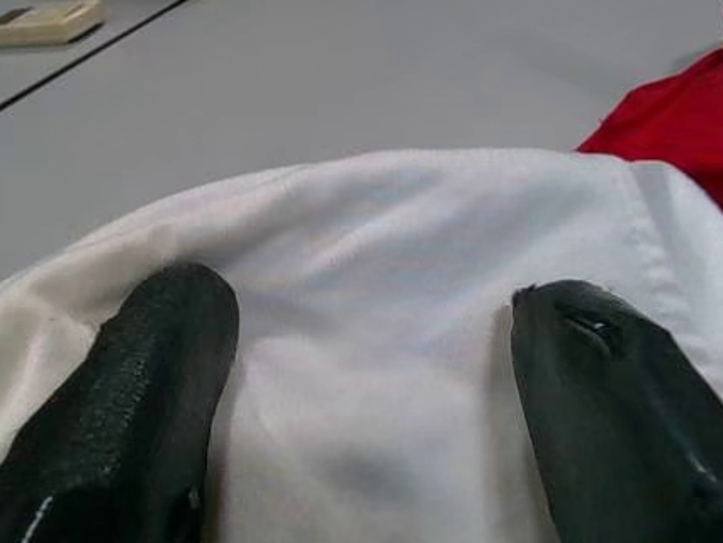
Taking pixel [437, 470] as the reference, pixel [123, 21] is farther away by 46.9 cm.
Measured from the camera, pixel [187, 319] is 8.1 cm away.
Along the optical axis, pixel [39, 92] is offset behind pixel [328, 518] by 40.3 cm.
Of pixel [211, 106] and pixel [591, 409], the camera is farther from pixel [211, 106].
